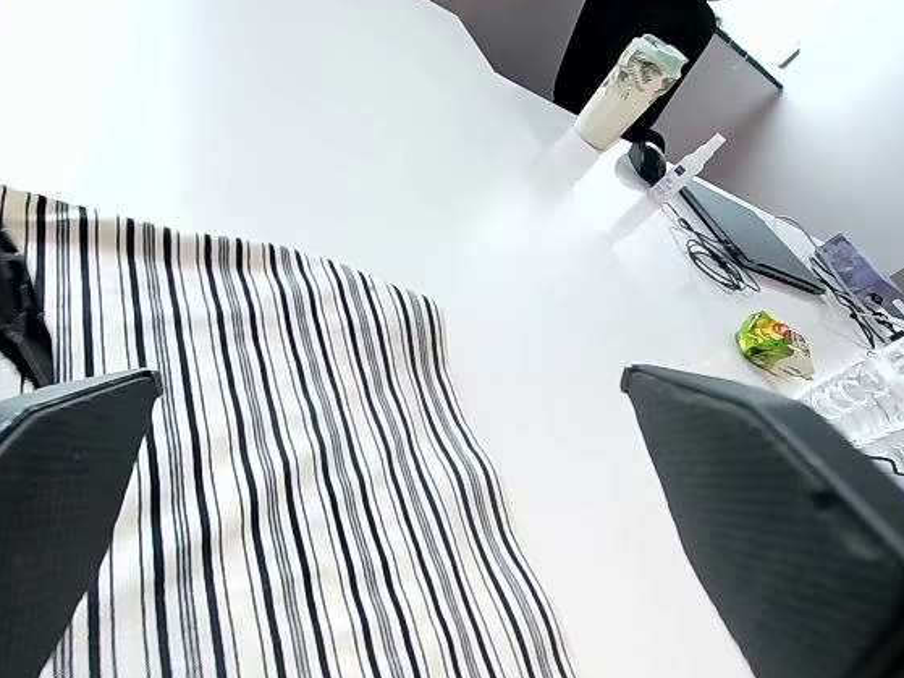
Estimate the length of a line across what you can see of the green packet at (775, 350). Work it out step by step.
Actual size ~ 6.0 cm
Edge pixels: (764, 370), (790, 327)
Size in pixels = sqrt((790 - 764)**2 + (370 - 327)**2) = 50 px
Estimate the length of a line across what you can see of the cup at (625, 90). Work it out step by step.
Actual size ~ 8.4 cm
Edge pixels: (608, 73), (645, 110)
Size in pixels = sqrt((645 - 608)**2 + (110 - 73)**2) = 52 px
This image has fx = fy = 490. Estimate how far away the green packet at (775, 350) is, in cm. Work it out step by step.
Distance = focal length * actual size / size in pixels = 490 * 6.0 / 50 = 58.8 cm
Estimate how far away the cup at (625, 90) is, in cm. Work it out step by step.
Distance = focal length * actual size / size in pixels = 490 * 8.4 / 52 = 79.2 cm
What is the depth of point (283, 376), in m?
0.253
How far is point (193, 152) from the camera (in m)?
0.321
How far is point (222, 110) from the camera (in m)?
0.364
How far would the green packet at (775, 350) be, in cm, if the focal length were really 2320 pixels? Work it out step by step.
Distance = focal length * actual size / size in pixels = 2320 * 6.0 / 50 = 278.4 cm
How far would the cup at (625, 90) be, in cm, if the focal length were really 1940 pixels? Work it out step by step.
Distance = focal length * actual size / size in pixels = 1940 * 8.4 / 52 = 313.4 cm
